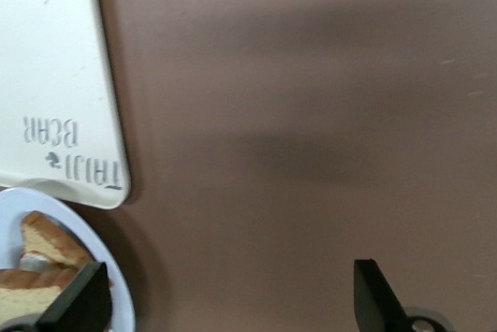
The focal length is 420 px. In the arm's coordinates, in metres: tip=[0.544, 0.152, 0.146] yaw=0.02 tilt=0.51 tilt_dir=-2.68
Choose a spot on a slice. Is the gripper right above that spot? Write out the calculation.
Slice: at (3, 296)
Going straight down, the gripper lands at: (340, 138)
Offset right in the picture: about -0.298 m
Offset up in the picture: about -0.183 m
Picture right, in the arm's axes = (cos(yaw), sin(yaw)) = (cos(0.02), sin(0.02)) = (1.000, 0.020)
Picture up, in the arm's axes = (-sin(yaw), cos(yaw)) = (-0.020, 1.000)
Move = offset right * picture right + offset up * picture up = -0.298 * (1.000, 0.020) + (-0.183) * (-0.020, 1.000) = (-0.294, -0.189) m
Target = tip + move = (0.544, 0.152) + (-0.294, -0.189) = (0.250, -0.037) m
Length of the move = sqrt((-0.294)^2 + (-0.189)^2) = 0.350 m
Lined up (within 0.02 m)? 0.350 >= 0.02, so no
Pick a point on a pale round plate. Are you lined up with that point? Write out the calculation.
Pale round plate: at (8, 207)
Going straight down, the gripper lands at: (340, 138)
Offset right in the picture: about -0.350 m
Offset up in the picture: about -0.127 m
Picture right, in the arm's axes = (cos(yaw), sin(yaw)) = (cos(0.02), sin(0.02)) = (1.000, 0.020)
Picture up, in the arm's axes = (-sin(yaw), cos(yaw)) = (-0.020, 1.000)
Move = offset right * picture right + offset up * picture up = -0.350 * (1.000, 0.020) + (-0.127) * (-0.020, 1.000) = (-0.347, -0.134) m
Target = tip + move = (0.544, 0.152) + (-0.347, -0.134) = (0.197, 0.018) m
Length of the move = sqrt((-0.347)^2 + (-0.134)^2) = 0.372 m
Lined up (within 0.02 m)? 0.372 >= 0.02, so no
